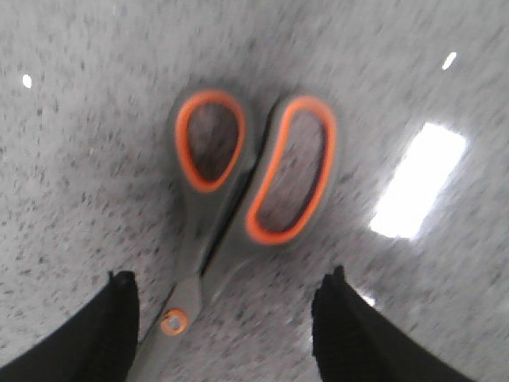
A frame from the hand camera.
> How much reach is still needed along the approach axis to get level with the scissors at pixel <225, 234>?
Around 7.4 centimeters forward.
